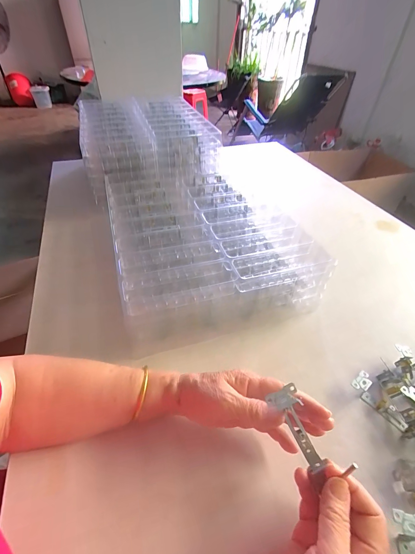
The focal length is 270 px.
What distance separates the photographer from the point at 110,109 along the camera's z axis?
84.7cm

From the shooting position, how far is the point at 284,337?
0.453 metres

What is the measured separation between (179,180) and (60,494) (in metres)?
0.600

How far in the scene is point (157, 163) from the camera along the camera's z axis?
2.267 ft

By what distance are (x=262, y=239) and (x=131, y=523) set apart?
1.462 ft

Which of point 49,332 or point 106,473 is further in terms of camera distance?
point 49,332

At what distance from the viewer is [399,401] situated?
0.378 metres

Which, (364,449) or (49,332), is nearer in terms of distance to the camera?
(364,449)

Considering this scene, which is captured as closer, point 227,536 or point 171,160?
point 227,536

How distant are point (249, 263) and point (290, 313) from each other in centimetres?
12.2

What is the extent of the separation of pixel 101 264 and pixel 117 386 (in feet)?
1.040

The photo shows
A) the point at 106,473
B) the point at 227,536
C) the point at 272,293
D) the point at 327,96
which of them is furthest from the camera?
the point at 327,96

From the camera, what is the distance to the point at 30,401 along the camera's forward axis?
0.989 ft

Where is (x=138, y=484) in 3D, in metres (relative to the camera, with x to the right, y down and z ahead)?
(-0.078, 0.234, 0.307)

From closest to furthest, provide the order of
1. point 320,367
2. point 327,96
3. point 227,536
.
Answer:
point 227,536
point 320,367
point 327,96

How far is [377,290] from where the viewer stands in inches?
21.00

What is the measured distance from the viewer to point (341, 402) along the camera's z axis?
38.0 centimetres

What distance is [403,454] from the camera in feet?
1.104

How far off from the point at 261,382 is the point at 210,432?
0.320 ft

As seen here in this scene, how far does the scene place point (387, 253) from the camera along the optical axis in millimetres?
627

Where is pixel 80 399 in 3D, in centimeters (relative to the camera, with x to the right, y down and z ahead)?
(-14.6, 14.0, 31.2)

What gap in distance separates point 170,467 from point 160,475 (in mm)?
12

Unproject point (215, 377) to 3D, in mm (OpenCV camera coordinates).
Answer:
(10, 116, 315)
